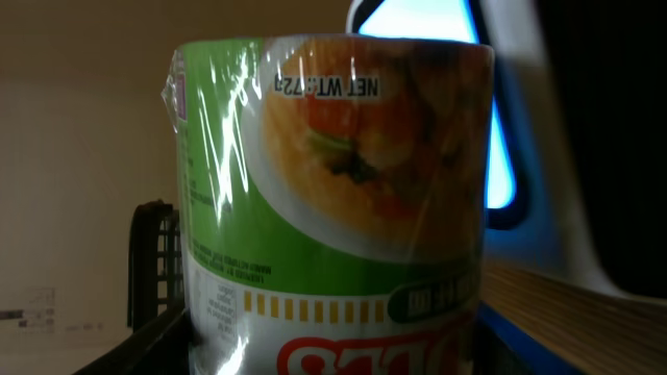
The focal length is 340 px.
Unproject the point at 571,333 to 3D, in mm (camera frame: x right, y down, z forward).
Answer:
(99, 60, 137)

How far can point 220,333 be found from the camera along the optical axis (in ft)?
0.222

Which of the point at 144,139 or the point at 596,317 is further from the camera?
the point at 144,139

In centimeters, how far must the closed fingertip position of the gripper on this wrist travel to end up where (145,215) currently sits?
56.9

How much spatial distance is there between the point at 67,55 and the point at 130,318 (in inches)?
22.87

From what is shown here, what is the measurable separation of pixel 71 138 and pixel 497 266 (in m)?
0.920

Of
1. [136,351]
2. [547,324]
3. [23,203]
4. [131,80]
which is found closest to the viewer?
[136,351]

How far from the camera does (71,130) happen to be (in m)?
0.765

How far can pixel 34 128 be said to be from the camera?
29.72 inches

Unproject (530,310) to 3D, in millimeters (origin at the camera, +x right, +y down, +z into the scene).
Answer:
(92, 58, 154)

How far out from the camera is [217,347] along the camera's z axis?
6.8 centimetres

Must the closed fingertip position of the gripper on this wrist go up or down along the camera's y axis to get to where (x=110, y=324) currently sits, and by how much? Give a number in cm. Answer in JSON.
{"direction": "down", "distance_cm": 34.9}

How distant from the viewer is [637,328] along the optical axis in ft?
0.381

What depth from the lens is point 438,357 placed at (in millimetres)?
67

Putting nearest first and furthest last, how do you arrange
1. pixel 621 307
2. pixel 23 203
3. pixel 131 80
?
pixel 621 307 < pixel 131 80 < pixel 23 203

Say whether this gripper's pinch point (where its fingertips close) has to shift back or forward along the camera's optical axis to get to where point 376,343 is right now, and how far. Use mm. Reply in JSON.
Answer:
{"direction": "back", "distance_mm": 32}

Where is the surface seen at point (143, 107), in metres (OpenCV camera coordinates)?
(-0.428, -0.179, 0.769)

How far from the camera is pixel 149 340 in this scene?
6.4 cm

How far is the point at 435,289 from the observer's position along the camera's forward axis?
65 mm

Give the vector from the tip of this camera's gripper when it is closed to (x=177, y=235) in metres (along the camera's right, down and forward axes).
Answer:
(-0.257, 0.049, 0.473)

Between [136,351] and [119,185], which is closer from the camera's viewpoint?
[136,351]

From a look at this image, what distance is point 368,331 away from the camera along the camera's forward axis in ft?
0.204

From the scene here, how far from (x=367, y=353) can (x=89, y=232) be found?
1002mm

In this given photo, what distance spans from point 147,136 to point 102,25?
244 millimetres

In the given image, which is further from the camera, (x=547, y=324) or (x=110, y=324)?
(x=110, y=324)

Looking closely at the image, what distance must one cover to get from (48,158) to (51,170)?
0.028m
